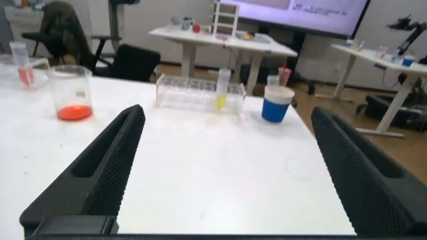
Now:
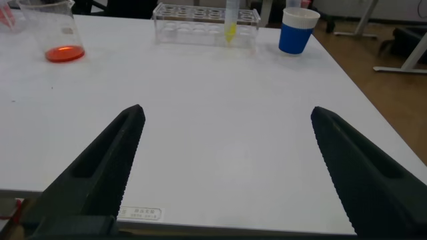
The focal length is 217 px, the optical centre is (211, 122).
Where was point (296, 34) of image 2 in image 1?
[275, 107]
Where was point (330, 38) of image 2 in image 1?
[312, 99]
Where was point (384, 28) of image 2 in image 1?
[358, 93]
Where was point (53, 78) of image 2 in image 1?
[62, 135]
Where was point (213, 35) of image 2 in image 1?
[205, 103]
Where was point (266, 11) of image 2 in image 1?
[254, 74]
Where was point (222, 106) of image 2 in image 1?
[211, 169]
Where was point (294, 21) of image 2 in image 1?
[273, 97]
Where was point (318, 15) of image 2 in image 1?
[293, 94]
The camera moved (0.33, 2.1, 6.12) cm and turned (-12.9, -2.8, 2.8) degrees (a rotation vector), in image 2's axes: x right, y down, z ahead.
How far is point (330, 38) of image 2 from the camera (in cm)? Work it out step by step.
Match in image 1: (312, 99)
Lens distortion: small
Without the rotation = (312, 99) rotated by (12.9, 2.8, -2.8) degrees = (329, 40)
Shift in y = 40 − 38 = 2 px, too small to triangulate
Depth ≈ 260.1 cm
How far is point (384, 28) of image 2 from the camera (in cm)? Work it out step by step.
Match in image 1: (358, 93)
Lens distortion: small
Without the rotation = (358, 93) rotated by (12.9, 2.8, -2.8) degrees = (381, 30)
Shift in x = 381 − 384 = -3 px, too small to triangulate
Depth ≈ 301.8 cm
